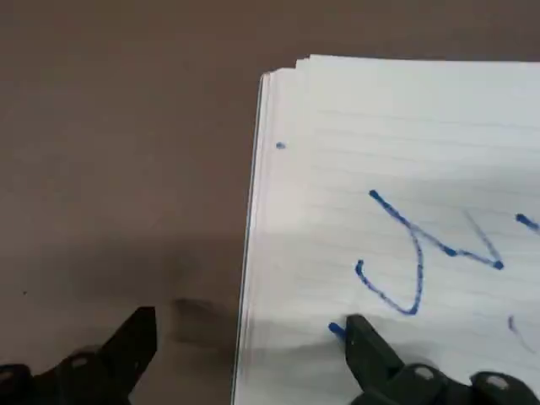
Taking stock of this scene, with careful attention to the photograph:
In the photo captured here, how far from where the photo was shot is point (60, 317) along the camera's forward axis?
171mm

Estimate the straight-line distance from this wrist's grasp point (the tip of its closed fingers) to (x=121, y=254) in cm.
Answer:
7.3

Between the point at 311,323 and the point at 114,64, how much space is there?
157mm

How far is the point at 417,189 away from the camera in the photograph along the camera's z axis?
0.134m

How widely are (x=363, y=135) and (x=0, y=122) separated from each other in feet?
0.615

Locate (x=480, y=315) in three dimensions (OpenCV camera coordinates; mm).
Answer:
(84, 43, 131)

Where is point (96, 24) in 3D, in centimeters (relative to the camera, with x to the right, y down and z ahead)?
(-8.8, -9.1, 16.3)

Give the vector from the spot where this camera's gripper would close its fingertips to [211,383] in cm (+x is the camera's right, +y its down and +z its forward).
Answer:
(-2.1, 3.5, 0.2)

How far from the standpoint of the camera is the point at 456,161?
0.429 feet

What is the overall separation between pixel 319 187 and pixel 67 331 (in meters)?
0.150

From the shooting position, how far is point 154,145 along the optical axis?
0.522 ft

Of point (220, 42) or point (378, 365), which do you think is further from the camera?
point (220, 42)

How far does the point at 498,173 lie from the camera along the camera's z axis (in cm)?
12.8

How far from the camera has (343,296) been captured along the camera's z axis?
141mm

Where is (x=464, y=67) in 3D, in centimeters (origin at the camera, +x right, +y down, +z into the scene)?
(7.8, -5.6, 13.1)

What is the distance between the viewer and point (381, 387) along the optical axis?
0.081 meters

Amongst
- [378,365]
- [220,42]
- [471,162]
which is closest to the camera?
[378,365]

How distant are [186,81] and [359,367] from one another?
14.4cm

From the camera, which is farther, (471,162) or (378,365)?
(471,162)

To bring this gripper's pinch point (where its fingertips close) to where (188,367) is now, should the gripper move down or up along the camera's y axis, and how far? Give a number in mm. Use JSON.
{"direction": "down", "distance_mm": 28}

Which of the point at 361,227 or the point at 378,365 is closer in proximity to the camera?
the point at 378,365

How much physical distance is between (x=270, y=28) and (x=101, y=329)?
0.557 feet

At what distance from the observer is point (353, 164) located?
13.9 centimetres

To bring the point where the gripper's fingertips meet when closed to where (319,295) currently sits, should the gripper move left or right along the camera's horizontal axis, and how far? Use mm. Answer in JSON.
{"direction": "right", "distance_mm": 29}

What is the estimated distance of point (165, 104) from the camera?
15.8cm

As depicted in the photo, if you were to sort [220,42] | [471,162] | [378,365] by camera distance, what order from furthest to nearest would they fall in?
[220,42] > [471,162] > [378,365]

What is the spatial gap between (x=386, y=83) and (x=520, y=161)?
0.197ft
